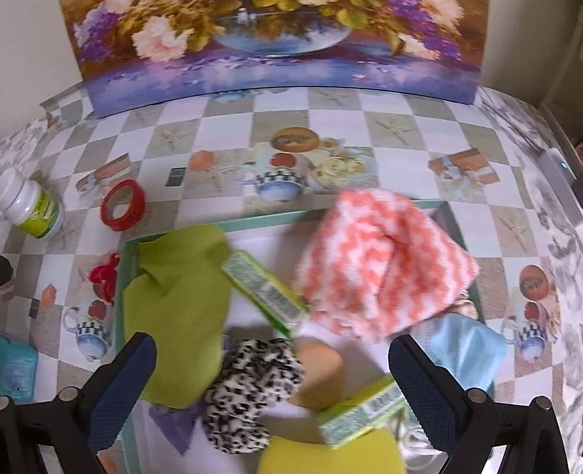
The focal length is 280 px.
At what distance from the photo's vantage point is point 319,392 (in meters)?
0.173

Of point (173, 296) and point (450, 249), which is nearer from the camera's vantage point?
point (450, 249)

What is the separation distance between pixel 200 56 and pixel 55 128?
346mm

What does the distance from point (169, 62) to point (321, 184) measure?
0.877 feet

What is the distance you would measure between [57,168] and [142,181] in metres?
0.201

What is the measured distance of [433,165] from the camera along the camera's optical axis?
271 millimetres

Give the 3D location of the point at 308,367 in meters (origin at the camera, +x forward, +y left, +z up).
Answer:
(0.179, -0.013, -0.091)

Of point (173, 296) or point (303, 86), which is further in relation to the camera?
point (303, 86)

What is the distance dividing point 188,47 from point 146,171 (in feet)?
0.573

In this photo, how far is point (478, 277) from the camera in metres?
0.220

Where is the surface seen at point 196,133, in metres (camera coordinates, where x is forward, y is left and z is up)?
(0.306, 0.112, 0.126)

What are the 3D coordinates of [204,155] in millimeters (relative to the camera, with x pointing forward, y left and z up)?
(289, 95, 91)

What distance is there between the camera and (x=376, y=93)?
1.063ft

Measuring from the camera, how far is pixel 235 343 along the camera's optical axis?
18.6 cm

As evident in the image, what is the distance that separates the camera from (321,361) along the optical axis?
0.599 feet

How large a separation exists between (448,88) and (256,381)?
417 millimetres

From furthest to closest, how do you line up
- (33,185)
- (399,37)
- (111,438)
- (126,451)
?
(399,37) > (33,185) > (126,451) > (111,438)

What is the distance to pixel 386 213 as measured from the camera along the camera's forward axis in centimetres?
18.9

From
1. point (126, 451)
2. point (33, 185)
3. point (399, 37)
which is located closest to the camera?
point (126, 451)

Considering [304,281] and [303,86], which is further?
[303,86]

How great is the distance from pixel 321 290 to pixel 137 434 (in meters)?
0.194

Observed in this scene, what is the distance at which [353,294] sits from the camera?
0.173m

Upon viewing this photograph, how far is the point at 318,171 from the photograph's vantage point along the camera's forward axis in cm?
27.1
